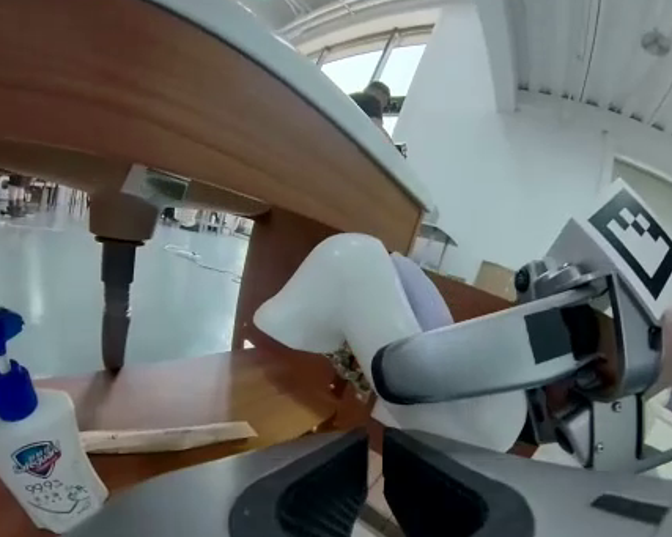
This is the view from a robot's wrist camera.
Input: For this image, determine the depth of the spot at pixel column 211, row 385. Measure in cm. No need to be exact. Digits only.
Output: 32
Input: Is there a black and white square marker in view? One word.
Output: Yes
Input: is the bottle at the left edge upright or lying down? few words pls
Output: standing upright
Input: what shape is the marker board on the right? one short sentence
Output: It's a flat square.
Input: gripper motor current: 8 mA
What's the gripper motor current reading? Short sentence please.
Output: The gripper motor current is 8 mA.
Input: Give the depth of point column 183, row 405 relative to the camera. Measure in cm. No need to be exact. Digits only.
Output: 26
